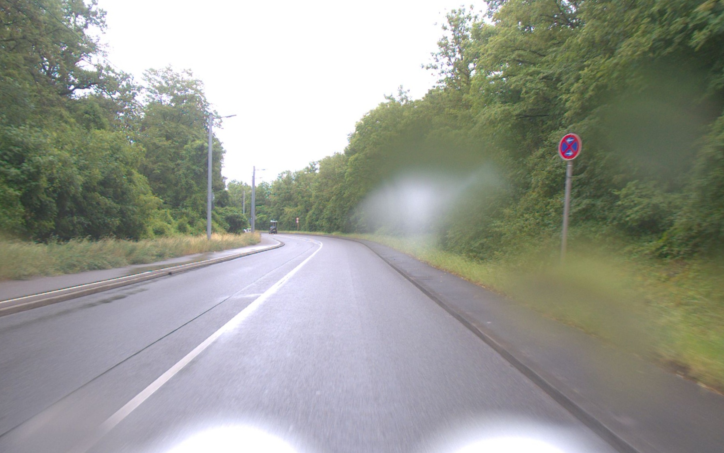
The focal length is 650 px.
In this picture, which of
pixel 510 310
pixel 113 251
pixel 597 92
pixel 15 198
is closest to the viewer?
pixel 510 310

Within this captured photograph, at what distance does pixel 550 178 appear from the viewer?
20.2 meters

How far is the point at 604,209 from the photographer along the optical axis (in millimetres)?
17630

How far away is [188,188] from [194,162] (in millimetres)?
2542

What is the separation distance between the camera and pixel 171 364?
23.5 ft

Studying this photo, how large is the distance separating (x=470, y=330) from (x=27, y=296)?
9.06m

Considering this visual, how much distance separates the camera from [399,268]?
2249 cm

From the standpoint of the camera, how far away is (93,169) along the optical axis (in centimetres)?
2856

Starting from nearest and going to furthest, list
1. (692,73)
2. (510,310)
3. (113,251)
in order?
(510,310), (692,73), (113,251)

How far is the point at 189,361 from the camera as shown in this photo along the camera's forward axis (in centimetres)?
749

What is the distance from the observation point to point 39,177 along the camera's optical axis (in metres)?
22.9

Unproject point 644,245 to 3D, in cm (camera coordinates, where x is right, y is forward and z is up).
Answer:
(681, 1568, -43)

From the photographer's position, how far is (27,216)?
2343cm

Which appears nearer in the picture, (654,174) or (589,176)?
(654,174)

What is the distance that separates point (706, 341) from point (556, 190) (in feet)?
50.2

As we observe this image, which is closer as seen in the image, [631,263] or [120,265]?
[631,263]

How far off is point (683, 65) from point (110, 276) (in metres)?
16.1

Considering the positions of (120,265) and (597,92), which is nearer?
(597,92)

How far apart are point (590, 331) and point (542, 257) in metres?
10.8

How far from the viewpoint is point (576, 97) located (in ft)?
59.3

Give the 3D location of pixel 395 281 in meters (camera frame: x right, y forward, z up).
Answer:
(0.93, 17.97, -1.45)

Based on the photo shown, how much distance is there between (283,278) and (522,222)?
738 centimetres

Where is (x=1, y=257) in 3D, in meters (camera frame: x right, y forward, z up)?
(-9.59, 17.28, -0.78)
